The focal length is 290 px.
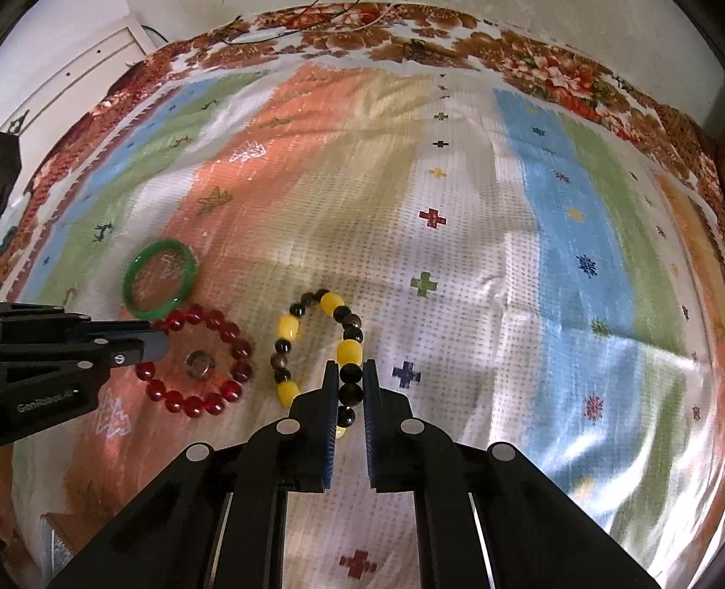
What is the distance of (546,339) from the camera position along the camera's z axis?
0.531 feet

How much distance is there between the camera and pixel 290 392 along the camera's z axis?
0.478 feet

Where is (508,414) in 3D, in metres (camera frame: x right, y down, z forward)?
(0.085, 0.068, 0.144)

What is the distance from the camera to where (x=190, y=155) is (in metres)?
0.27

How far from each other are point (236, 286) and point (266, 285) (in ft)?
0.07

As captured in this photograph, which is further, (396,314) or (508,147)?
(508,147)

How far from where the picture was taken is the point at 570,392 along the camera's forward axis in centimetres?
14.7

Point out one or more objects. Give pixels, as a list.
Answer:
- white cabinet [71, 82]
- small silver ring [198, 363]

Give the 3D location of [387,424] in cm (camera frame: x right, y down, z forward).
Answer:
(0.7, 3.7, 7.8)

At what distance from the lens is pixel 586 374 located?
152 mm

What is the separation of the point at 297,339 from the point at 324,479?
11.2 cm

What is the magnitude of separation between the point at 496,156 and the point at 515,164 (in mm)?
21

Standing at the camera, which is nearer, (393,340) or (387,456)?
(387,456)

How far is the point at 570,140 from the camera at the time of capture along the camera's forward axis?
0.961ft

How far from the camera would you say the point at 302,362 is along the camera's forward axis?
0.529 feet

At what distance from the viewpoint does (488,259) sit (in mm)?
185

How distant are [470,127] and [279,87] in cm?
27.2

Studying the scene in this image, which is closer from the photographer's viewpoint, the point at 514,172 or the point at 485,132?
the point at 514,172
